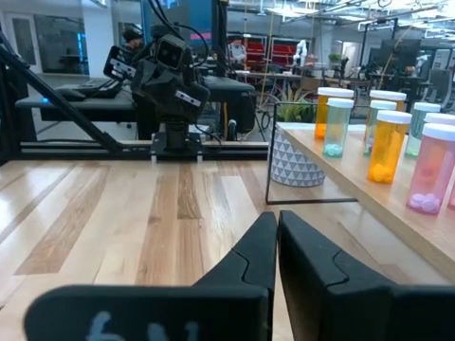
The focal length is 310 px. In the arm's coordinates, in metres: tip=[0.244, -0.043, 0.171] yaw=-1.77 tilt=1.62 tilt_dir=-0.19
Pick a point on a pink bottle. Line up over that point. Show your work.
Pink bottle: at (445, 136)
Where the gripper would land: below the image
Error right in the image ≈ 0.117 m
Error up in the image ≈ 0.099 m
Image right, in the arm's axes = (cos(yaw), sin(yaw)) = (cos(-1.77), sin(-1.77)) = (-0.198, -0.980)
Image up, in the arm's axes = (-sin(yaw), cos(yaw)) = (0.980, -0.198)
Move = error right · image right + error up · image up = 0.117 · (-0.198, -0.980) + 0.099 · (0.980, -0.198) = (0.074, -0.134) m
Target = tip + move = (0.244, -0.043) + (0.074, -0.134) = (0.318, -0.177) m
Length of the move = √(0.074² + (-0.134)²) = 0.153 m
Lined up before moving (within 0.02 m)? 0.153 ≥ 0.02, so no
